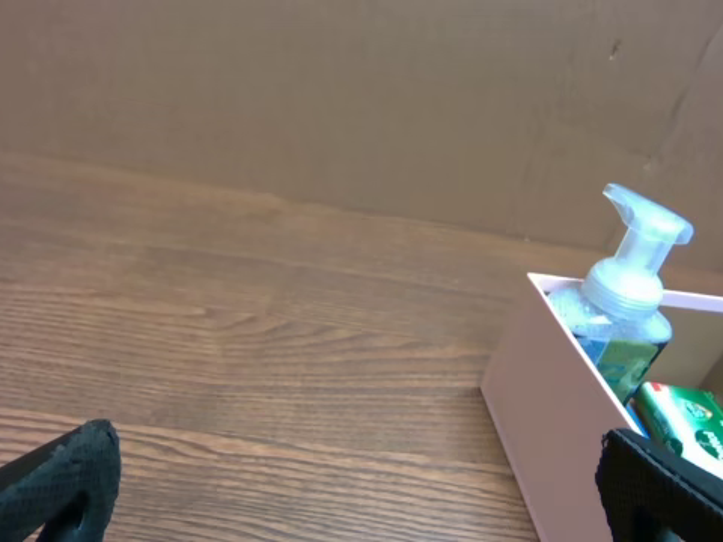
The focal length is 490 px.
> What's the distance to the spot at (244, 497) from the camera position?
I'd estimate 26 centimetres.
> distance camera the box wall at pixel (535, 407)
Approximately 29 centimetres.
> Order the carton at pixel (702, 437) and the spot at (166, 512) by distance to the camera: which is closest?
The spot at (166, 512) is the nearer one.
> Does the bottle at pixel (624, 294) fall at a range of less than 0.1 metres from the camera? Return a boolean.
false
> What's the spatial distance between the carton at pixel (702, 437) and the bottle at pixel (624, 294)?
14 centimetres or so.
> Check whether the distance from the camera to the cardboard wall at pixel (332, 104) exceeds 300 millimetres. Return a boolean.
true
